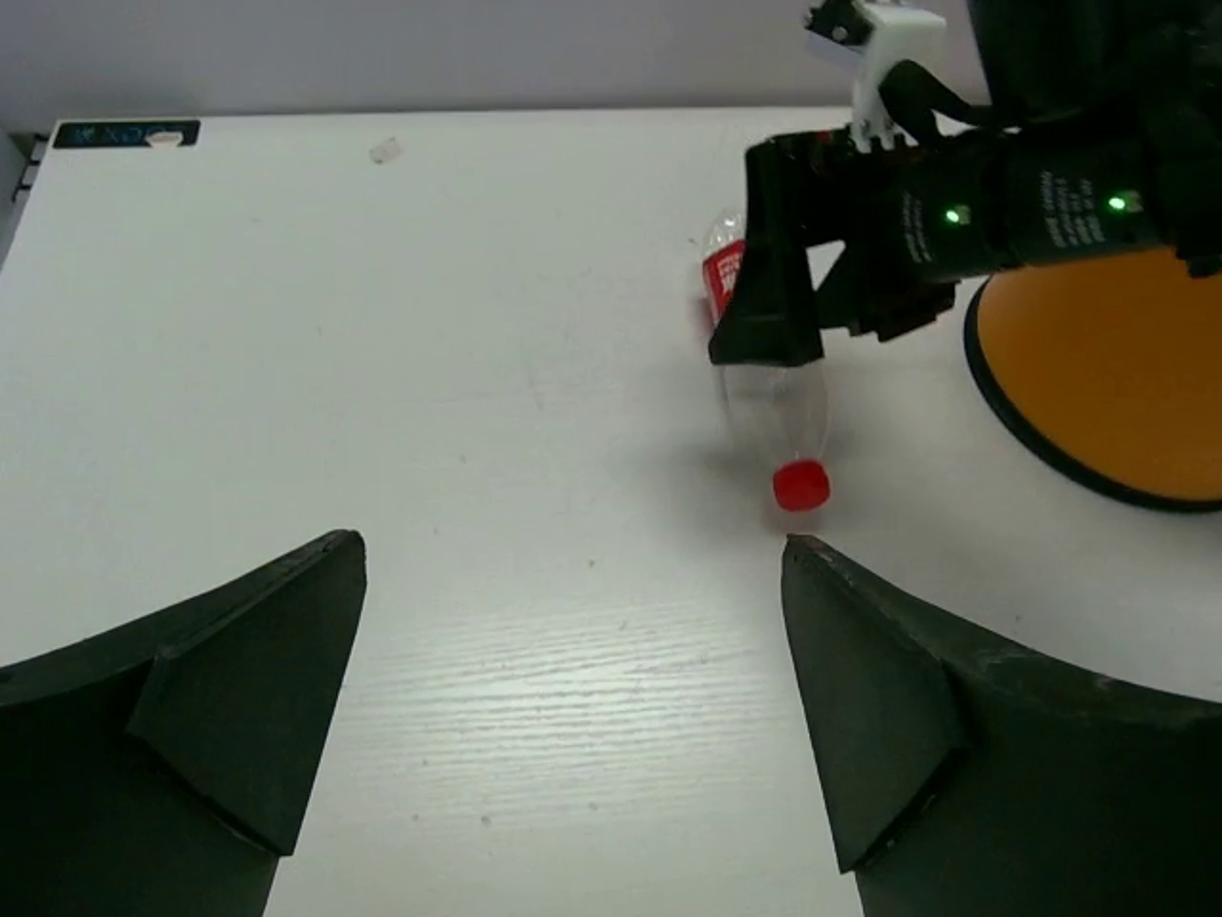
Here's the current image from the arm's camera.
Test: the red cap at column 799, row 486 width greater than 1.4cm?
yep

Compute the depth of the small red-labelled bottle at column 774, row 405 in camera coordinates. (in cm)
Roughly 50.9cm.

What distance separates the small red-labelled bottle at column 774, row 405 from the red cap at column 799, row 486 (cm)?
Estimated: 9.2cm.

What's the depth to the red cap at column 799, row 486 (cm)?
Close to 43.4cm.

